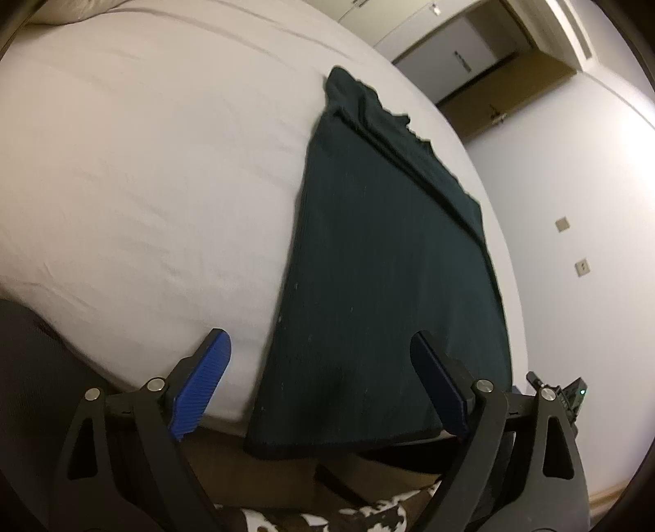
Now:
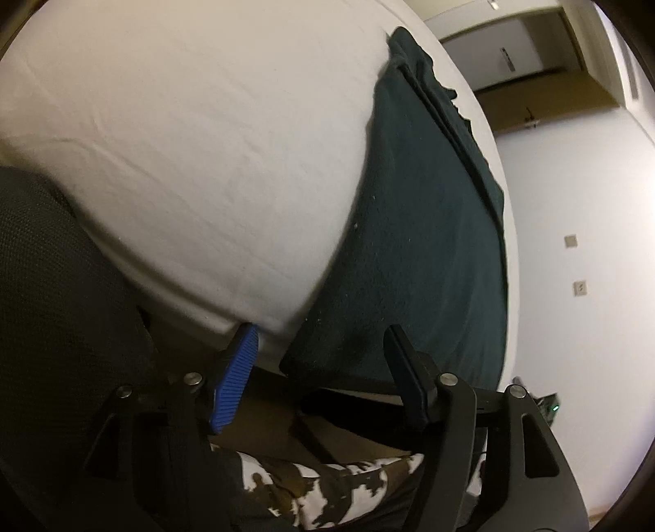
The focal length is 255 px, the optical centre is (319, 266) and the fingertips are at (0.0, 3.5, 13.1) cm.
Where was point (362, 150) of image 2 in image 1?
[289, 231]
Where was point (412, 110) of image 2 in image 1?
[352, 158]
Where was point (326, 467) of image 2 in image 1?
[337, 513]
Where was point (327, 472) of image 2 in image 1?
[338, 517]
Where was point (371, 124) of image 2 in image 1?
[300, 195]
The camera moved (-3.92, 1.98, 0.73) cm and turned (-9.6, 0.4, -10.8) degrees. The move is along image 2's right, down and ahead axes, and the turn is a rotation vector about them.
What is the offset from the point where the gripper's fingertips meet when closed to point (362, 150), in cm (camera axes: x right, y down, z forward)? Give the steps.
Match in image 1: (289, 231)
Lens distortion: small
Corrected for the turn = (289, 231) rotated by (9.6, -0.4, 10.8) degrees = (297, 181)
Shift in x = 297 - 362 = -65 px
Pixels from centre = 297 - 319 = -22 px
Depth = (focal length * move right - pixels from centre * move ahead) / shift = (255 * (-3.92) - (-22) * 0.73) / (-65) = (-999.6 - (-16.06)) / (-65) = -983.54 / (-65) = 15.1 cm
Right of the camera ~ 2.8 cm
Down from the camera ~ -7.5 cm
Offset = (right, down, depth) - fingertips = (2.8, -7.5, 15.1) - (0.0, 3.5, 13.1) = (2.8, -11.0, 2.0) cm
Would closing now pinch that exact spot? no
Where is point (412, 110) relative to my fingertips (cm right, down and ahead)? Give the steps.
Match in image 1: (352, 158)
Lens distortion: too large to triangulate
Depth by eye ~ 21.4 cm
Right of the camera ~ 9.7 cm
Down from the camera ~ -16.2 cm
Offset = (right, down, depth) - fingertips = (9.7, -16.2, 21.4) - (0.0, 3.5, 13.1) = (9.7, -19.7, 8.3) cm
Would closing now pinch that exact spot? no
